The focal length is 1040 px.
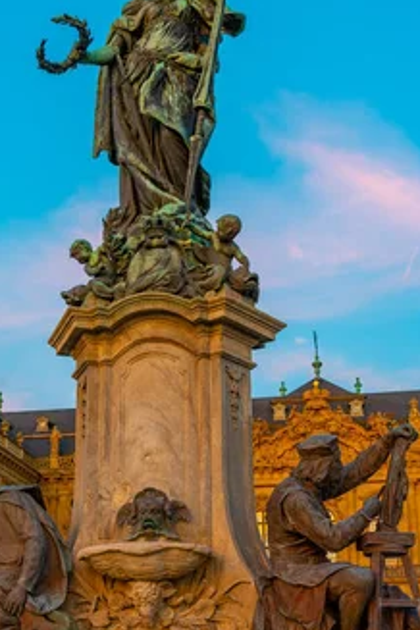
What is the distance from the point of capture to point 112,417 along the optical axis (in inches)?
321

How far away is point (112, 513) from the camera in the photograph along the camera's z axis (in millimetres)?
7734

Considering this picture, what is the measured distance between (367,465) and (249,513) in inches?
38.7

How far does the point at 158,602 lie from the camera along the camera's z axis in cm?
723

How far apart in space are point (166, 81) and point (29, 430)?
196 ft

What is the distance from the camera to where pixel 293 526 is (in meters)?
7.22

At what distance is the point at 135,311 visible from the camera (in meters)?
8.20

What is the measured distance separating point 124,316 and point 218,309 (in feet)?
2.47

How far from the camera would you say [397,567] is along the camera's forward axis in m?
45.1

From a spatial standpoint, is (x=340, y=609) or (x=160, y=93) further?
(x=160, y=93)

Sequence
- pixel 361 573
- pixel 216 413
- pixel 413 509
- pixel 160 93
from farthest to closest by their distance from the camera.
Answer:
pixel 413 509 → pixel 160 93 → pixel 216 413 → pixel 361 573

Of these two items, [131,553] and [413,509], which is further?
[413,509]

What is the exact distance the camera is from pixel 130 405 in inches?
319

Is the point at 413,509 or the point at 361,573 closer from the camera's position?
the point at 361,573

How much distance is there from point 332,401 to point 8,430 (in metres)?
19.5

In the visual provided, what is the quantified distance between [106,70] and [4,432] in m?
50.8

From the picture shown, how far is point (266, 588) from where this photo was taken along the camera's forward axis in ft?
23.3

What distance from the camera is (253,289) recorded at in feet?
28.2

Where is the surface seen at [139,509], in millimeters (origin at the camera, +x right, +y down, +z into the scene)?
(-499, 1381, 7351)

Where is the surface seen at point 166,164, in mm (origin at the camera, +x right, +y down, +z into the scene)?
(-400, -1381, 9585)

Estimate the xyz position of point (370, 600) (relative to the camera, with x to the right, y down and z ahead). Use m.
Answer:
(1.05, 1.86, 6.80)

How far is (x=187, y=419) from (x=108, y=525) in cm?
101

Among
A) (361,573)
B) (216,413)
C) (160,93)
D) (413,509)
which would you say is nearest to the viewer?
(361,573)
